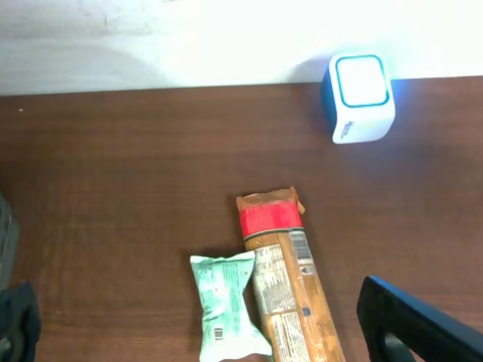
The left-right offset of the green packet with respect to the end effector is 3.9 centimetres right.
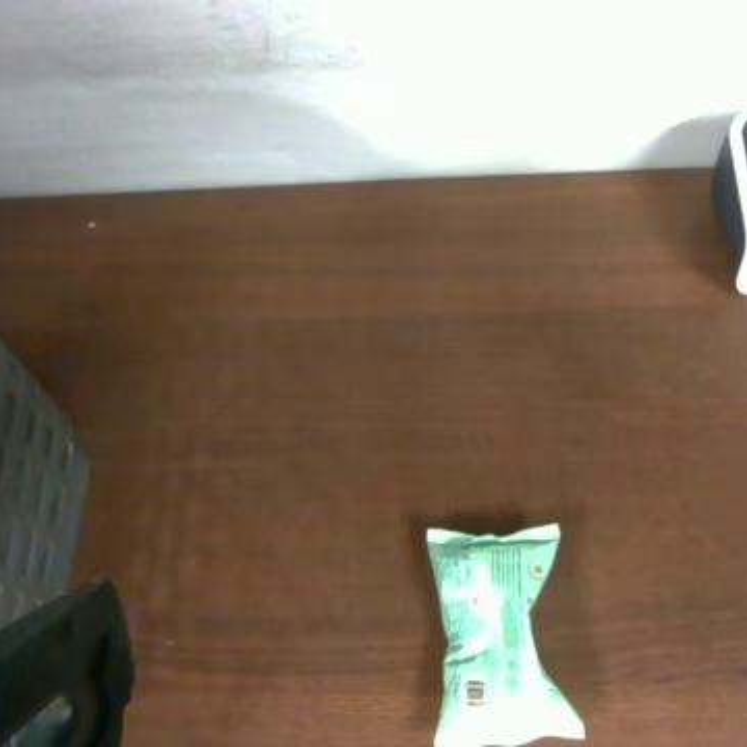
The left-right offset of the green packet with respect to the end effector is 2.4 centimetres right.
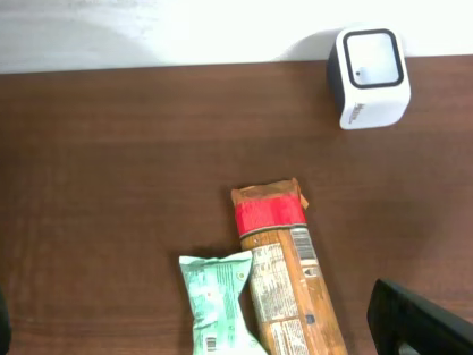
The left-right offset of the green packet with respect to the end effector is 3.9 centimetres right.
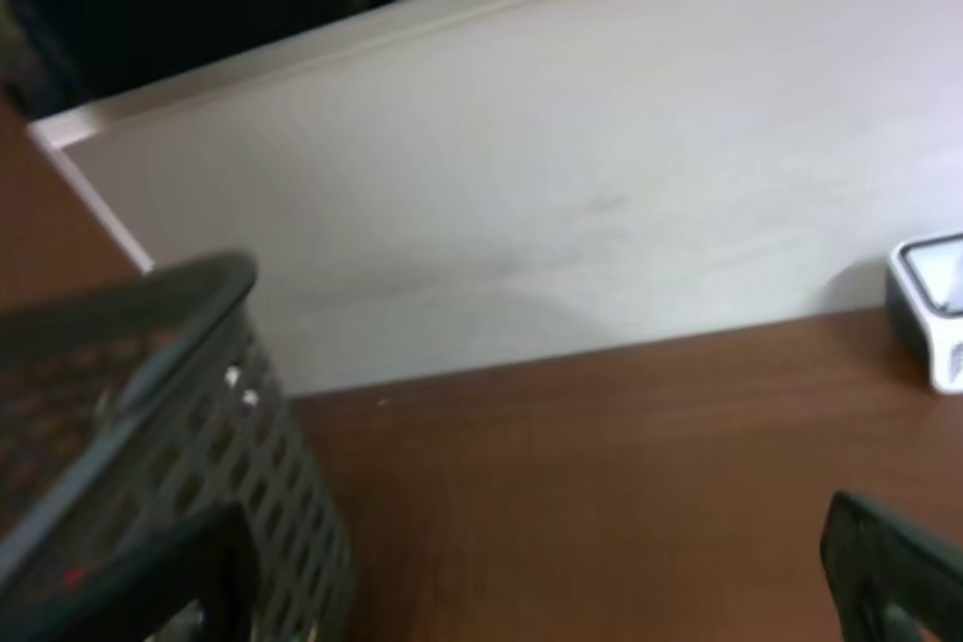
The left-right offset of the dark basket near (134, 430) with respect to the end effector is 18.1 centimetres left.
